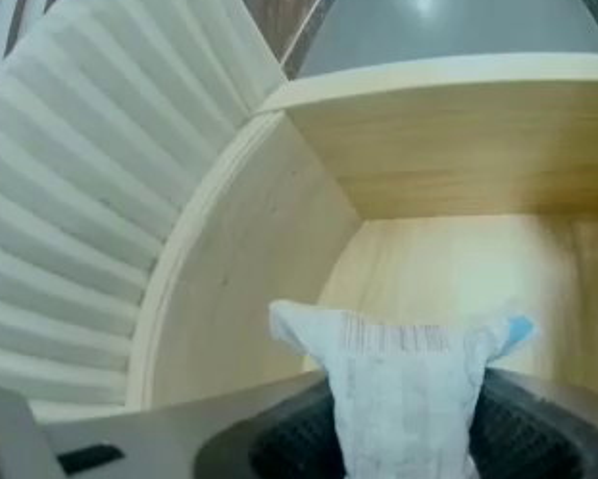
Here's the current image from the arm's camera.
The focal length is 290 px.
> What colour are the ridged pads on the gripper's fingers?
The ridged pads on the gripper's fingers are black.
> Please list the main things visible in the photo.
A packet, a gripper, a wooden compartment, a ridged pale surface.
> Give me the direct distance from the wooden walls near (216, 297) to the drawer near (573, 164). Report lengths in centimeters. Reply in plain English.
They're about 16.7 centimeters apart.
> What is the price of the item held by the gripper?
The photo does not show this.
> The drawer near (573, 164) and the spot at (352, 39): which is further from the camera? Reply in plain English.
The spot at (352, 39) is deeper.
